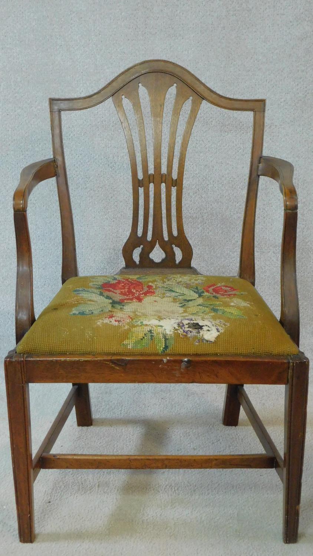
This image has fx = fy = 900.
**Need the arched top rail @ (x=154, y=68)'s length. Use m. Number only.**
0.478

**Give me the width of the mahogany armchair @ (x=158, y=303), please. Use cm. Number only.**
54.6

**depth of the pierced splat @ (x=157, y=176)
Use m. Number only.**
2.085

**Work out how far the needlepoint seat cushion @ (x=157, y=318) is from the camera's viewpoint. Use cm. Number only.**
172.4

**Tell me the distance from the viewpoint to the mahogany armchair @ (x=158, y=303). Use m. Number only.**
1.812

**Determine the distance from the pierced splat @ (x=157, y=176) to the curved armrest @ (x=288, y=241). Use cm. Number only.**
43.1

